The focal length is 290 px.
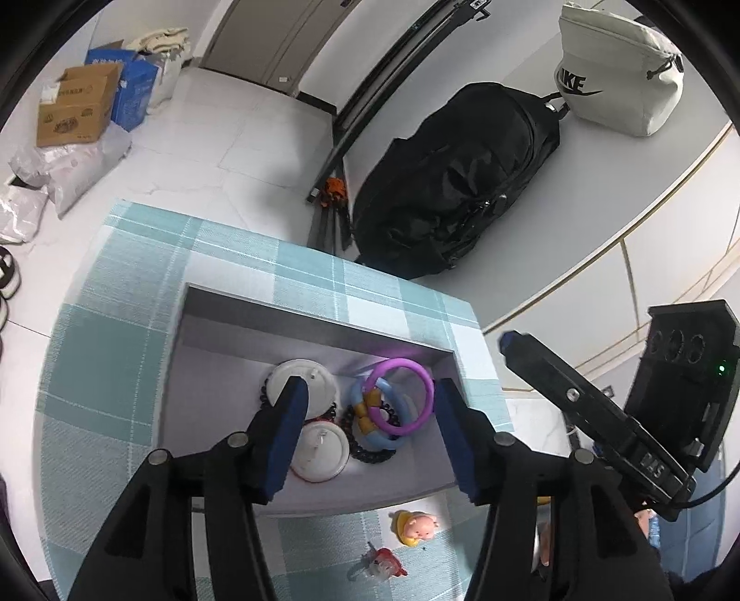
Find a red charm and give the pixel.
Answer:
(384,562)

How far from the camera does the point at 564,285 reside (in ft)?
1.262

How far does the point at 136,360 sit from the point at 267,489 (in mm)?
128

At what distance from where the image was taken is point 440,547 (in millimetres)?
167

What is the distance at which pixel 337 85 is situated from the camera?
5.467 feet

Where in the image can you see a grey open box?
(305,319)

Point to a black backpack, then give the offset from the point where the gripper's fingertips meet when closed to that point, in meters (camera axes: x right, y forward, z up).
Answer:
[453, 185], offset (0.131, 0.262, 0.234)

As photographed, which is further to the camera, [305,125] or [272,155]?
[305,125]

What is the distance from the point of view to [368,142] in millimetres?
1072

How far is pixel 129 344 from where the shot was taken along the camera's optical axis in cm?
12.6

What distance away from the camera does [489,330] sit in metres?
0.479

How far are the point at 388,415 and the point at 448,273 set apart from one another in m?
0.418

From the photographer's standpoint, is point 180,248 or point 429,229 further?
point 429,229

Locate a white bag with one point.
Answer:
(620,79)

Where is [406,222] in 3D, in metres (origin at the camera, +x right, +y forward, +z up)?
(0.063, 0.467, 0.159)

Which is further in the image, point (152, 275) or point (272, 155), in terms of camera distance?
point (272, 155)

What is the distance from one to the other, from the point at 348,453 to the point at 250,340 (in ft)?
0.311

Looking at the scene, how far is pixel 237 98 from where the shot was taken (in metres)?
1.232

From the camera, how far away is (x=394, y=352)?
0.191 m

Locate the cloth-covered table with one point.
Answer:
(115,333)

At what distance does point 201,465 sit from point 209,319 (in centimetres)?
8.6

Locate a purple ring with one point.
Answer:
[401, 396]

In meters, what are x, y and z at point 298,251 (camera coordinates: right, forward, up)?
(-0.066, 0.258, 0.060)
